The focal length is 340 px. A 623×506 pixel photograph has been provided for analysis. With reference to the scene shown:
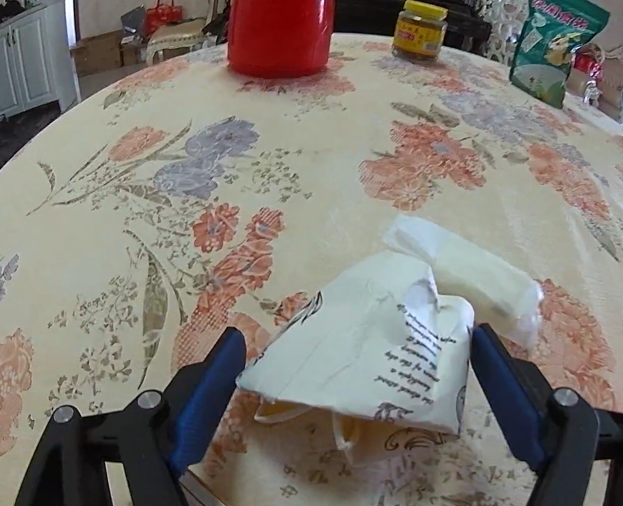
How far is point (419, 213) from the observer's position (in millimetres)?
214

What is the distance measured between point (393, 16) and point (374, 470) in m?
2.308

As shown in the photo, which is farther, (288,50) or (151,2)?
(151,2)

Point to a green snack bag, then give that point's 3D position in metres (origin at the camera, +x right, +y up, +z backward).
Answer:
(555,38), at (0.426, 0.394, -0.391)

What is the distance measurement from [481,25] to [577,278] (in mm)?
2539

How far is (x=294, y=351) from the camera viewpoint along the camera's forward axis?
0.318ft

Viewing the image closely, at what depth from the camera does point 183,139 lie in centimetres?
25.9

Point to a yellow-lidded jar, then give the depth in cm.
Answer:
(420, 30), 44.8 cm

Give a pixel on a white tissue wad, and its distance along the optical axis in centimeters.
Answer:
(468, 266), 15.2 centimeters

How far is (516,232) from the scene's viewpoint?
0.210 m

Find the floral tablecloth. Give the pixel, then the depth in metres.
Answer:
[304,190], 0.221 metres

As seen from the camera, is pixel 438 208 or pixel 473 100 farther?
pixel 473 100

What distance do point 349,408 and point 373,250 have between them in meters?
0.116

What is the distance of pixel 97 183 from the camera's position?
0.215 meters

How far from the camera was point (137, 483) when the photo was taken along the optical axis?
48 mm

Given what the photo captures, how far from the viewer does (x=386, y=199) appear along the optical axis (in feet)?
0.725

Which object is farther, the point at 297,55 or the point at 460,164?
the point at 297,55

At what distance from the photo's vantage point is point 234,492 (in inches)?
3.95

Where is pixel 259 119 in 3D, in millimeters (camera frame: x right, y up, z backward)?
(-50, 121, -288)

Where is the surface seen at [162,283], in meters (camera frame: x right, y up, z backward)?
(-0.078, -0.016, -0.163)

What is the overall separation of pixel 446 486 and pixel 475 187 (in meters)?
0.219
